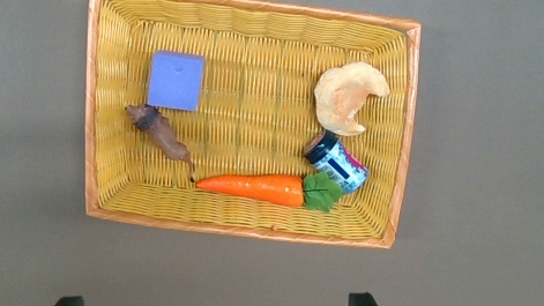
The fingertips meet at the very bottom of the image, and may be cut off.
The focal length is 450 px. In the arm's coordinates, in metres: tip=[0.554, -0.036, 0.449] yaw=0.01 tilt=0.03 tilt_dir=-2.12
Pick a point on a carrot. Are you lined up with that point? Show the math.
Carrot: at (277, 188)
Going straight down, the gripper lands at: (242, 138)
Error right in the picture ≈ 0.046 m
Error up in the picture ≈ -0.064 m
Picture right, in the arm's axes = (cos(yaw), sin(yaw)) = (cos(0.01), sin(0.01)) = (1.000, 0.010)
Picture up, in the arm's axes = (-sin(yaw), cos(yaw)) = (-0.010, 1.000)
Move = error right · picture right + error up · picture up = 0.046 · (1.000, 0.010) + (-0.064) · (-0.010, 1.000) = (0.047, -0.064) m
Target = tip + move = (0.554, -0.036) + (0.047, -0.064) = (0.601, -0.100) m
Distance to move = √(0.047² + (-0.064)²) = 0.079 m
Lined up (within 0.02 m)? 0.079 ≥ 0.02, so no
